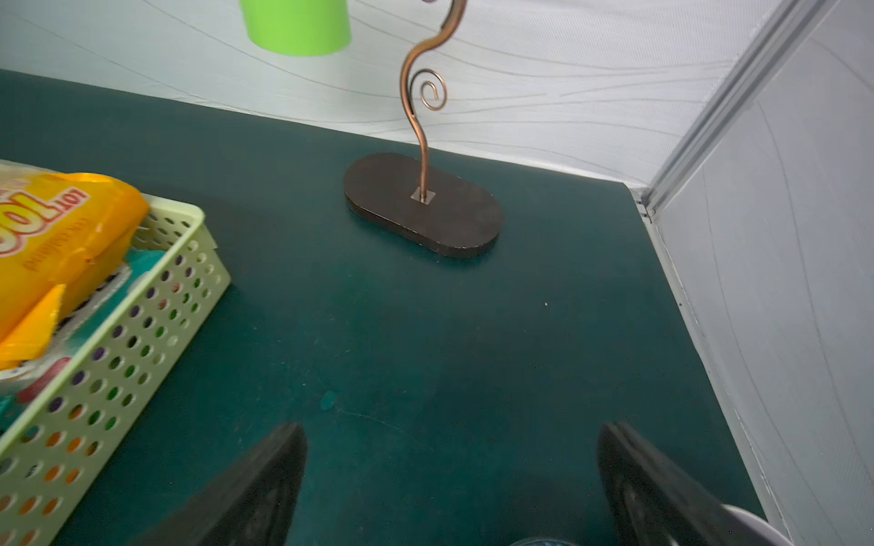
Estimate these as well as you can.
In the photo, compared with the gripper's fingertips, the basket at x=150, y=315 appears higher.
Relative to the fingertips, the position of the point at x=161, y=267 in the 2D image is higher.
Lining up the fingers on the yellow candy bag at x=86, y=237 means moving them 25.6 cm to the left and 0.8 cm up.
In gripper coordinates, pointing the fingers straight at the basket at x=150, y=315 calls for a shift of 22.6 cm to the left and 4.6 cm down.
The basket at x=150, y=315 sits 26.2 cm from the gripper's fingertips.
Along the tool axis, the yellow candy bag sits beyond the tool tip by 13.6 cm.
